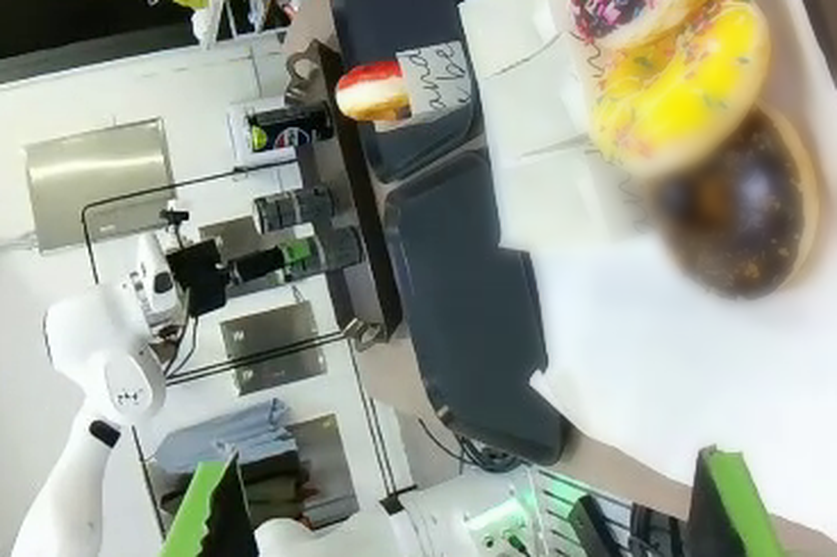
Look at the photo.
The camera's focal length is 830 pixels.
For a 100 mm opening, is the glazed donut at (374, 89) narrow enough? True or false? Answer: true
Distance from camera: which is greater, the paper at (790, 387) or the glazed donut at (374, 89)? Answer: glazed donut
